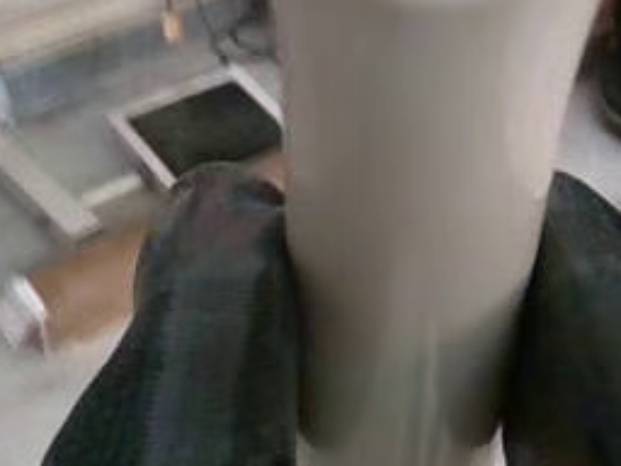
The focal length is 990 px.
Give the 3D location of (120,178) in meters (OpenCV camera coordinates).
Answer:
(-0.268, -0.078, 1.408)

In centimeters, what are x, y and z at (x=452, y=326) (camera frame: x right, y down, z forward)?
(1.1, 0.7, 7.9)

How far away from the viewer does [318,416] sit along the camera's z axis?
90mm

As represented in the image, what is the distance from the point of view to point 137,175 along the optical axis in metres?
1.415

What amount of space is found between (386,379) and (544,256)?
0.017 meters

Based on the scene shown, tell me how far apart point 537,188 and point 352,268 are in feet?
0.050

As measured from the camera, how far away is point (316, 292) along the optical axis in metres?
0.080

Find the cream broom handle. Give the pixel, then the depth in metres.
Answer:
[391, 78], 0.064 metres

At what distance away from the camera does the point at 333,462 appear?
0.304 feet

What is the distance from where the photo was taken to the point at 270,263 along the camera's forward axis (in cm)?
7.9

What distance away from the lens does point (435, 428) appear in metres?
0.088

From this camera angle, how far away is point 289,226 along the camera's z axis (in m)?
0.080

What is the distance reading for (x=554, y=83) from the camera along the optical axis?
69 millimetres
